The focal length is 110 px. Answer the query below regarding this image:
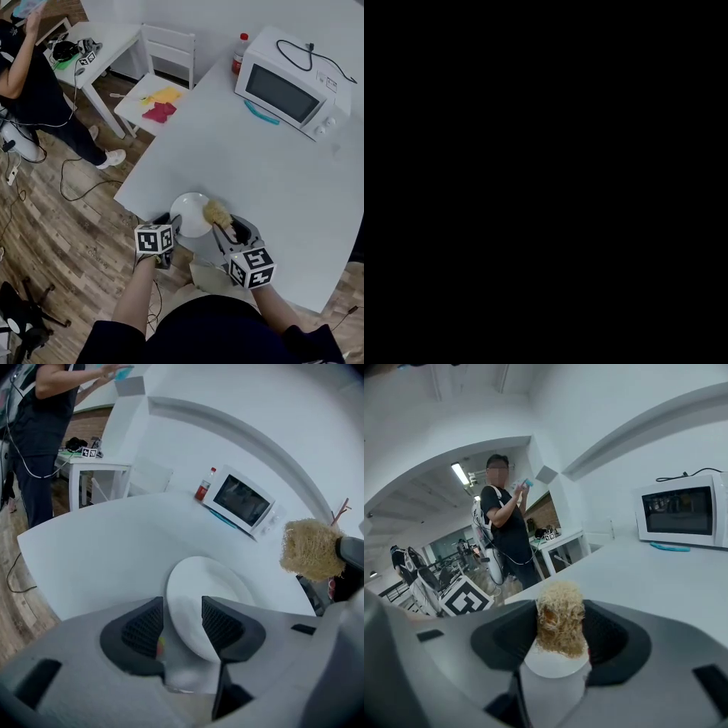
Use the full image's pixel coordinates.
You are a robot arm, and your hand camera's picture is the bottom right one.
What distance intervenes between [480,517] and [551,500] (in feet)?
5.010

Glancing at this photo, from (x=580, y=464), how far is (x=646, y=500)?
1.058m

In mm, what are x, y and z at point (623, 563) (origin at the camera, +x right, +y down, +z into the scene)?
(283, 66, 364)

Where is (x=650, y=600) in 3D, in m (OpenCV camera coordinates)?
(0.236, 0.128, 0.188)

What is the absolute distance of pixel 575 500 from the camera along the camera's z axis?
1374 millimetres

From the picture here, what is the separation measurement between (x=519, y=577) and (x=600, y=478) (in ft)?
4.035

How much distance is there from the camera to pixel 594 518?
126.6cm

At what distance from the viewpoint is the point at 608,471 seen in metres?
0.849

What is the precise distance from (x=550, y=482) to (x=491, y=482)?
91.2 centimetres

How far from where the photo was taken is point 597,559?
1.540ft

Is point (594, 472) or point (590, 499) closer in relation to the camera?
point (594, 472)

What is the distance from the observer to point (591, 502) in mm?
1208

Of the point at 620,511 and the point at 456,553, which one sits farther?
the point at 456,553

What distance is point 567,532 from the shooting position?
4.246 ft

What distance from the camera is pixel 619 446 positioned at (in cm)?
63.7

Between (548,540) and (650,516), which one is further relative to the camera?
(548,540)

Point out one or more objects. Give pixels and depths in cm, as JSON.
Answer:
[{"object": "scrubber", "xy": [559, 617], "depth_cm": 9.5}]

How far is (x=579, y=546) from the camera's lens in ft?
5.099
